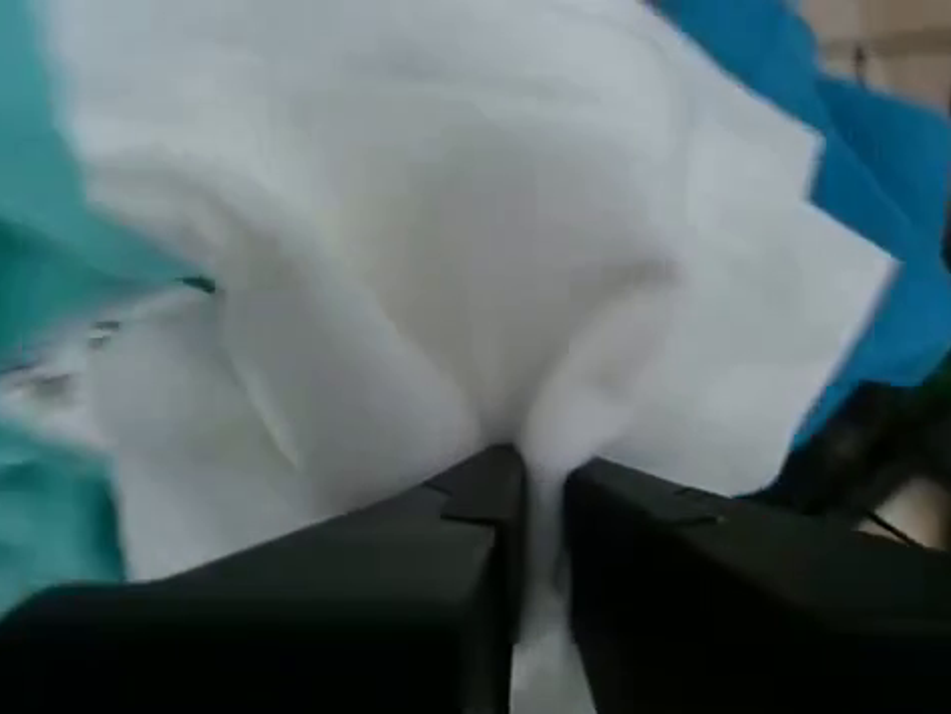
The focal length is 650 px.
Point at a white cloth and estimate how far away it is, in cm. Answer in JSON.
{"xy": [475, 188], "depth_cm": 10.4}
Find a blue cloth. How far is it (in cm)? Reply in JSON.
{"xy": [889, 159], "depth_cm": 13.9}
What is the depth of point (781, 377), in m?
0.11
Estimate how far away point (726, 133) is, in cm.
10.7
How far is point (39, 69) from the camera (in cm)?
10.5
